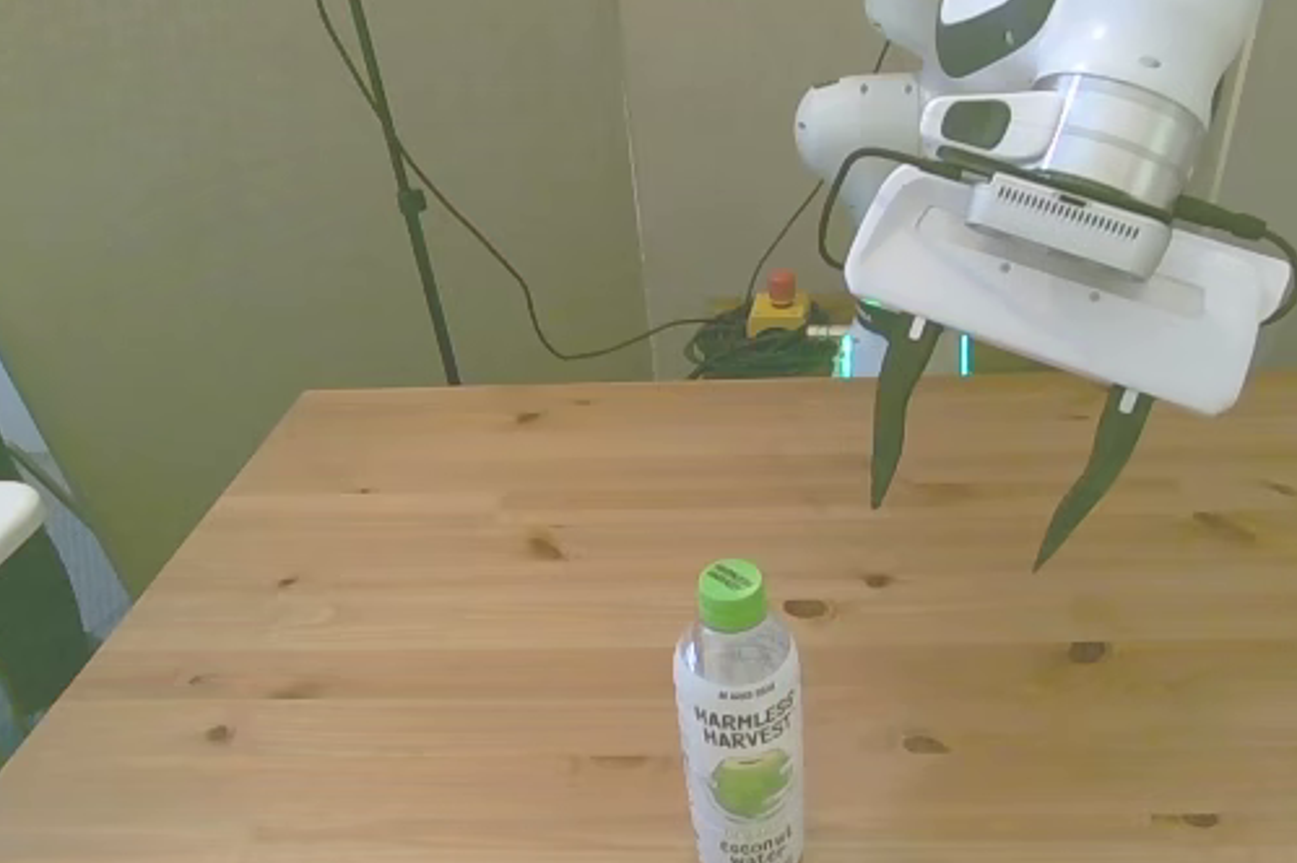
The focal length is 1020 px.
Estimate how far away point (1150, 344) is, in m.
0.478
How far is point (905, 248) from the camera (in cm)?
51.3
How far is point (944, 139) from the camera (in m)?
0.492
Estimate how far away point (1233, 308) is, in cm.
46.7
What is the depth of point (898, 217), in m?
0.512
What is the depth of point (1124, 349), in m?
0.482
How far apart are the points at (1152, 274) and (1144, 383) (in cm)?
5.2
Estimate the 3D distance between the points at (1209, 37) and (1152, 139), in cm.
5.3
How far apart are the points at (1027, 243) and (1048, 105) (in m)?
0.064
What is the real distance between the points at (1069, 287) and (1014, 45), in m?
0.128
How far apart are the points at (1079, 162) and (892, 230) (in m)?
0.095
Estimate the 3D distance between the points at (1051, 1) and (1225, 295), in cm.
16.6
